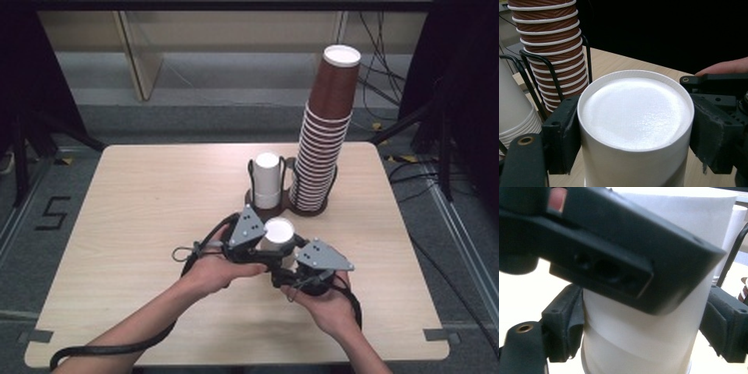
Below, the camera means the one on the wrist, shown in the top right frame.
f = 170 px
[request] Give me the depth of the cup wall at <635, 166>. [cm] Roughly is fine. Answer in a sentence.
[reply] Looking through the camera, the cup wall at <635, 166> is about 7 centimeters away.
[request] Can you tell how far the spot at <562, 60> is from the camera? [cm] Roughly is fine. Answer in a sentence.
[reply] The depth of the spot at <562, 60> is 24 centimeters.
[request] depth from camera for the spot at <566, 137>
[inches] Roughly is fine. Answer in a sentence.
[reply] From the lens, the spot at <566, 137> is about 3 inches away.
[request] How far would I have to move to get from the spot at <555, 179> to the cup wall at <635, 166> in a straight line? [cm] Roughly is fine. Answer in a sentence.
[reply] In the real scene, the spot at <555, 179> and the cup wall at <635, 166> are separated by 20 centimeters, point to point.
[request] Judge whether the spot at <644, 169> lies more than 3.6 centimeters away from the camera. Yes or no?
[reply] Yes.
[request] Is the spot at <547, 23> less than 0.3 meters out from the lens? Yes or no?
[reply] Yes.
